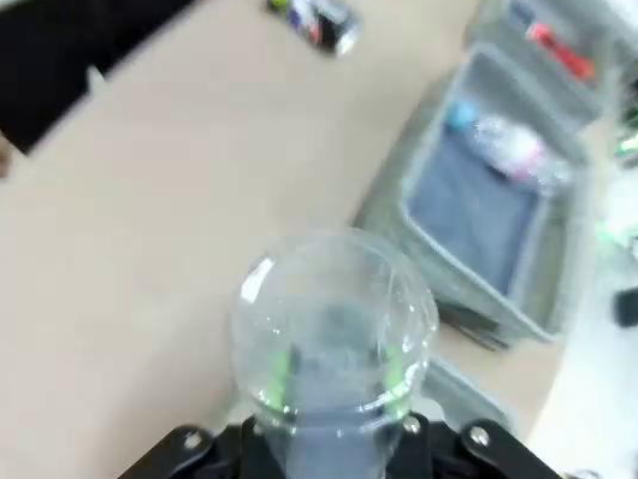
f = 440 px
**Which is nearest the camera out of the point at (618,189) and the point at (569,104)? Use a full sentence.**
When the point at (618,189) and the point at (569,104) are compared by distance to the camera, the closer is the point at (569,104).

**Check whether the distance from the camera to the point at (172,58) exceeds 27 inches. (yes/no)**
No

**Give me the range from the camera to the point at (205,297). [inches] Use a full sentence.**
The point at (205,297) sits 13.9 inches from the camera.

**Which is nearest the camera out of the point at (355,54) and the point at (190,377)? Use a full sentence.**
Out of the point at (355,54) and the point at (190,377), closest to the camera is the point at (190,377).

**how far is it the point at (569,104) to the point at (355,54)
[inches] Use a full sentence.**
A string stretched from the point at (569,104) to the point at (355,54) would measure 12.3 inches.

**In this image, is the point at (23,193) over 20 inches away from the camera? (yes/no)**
No

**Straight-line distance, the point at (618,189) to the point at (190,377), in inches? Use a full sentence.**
The point at (618,189) and the point at (190,377) are 33.7 inches apart.

